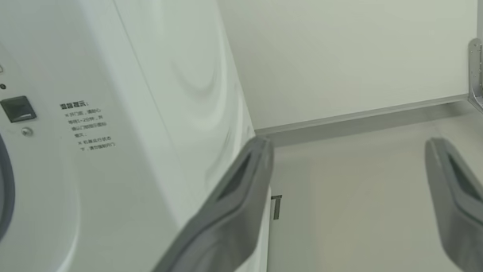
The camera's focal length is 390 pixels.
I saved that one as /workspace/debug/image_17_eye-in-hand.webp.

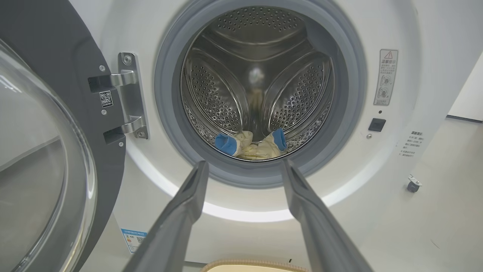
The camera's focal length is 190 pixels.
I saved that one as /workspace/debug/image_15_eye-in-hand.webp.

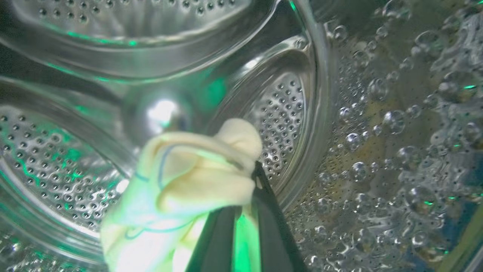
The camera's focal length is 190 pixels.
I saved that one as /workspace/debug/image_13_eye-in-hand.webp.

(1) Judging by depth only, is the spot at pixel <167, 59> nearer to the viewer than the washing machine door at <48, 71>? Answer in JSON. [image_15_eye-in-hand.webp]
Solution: {"value": false}
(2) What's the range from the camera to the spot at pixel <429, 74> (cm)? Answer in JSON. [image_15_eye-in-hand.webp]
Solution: {"value_cm": 24.4}
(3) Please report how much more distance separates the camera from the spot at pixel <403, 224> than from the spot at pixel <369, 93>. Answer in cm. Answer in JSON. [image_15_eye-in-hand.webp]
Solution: {"value_cm": 43.2}
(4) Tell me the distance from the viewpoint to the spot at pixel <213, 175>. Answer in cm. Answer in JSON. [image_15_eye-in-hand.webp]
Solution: {"value_cm": 36.0}
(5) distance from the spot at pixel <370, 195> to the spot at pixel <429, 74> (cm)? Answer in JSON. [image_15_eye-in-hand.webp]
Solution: {"value_cm": 22.4}
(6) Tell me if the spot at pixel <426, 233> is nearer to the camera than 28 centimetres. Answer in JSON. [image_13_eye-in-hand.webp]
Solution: {"value": true}
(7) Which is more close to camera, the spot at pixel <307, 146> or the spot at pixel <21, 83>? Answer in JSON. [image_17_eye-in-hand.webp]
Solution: {"value": "spot at pixel <21, 83>"}
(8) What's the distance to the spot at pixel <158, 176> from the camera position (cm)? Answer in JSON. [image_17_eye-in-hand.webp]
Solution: {"value_cm": 38.6}
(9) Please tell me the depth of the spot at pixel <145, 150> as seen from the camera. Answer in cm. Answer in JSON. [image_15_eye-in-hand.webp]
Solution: {"value_cm": 33.8}
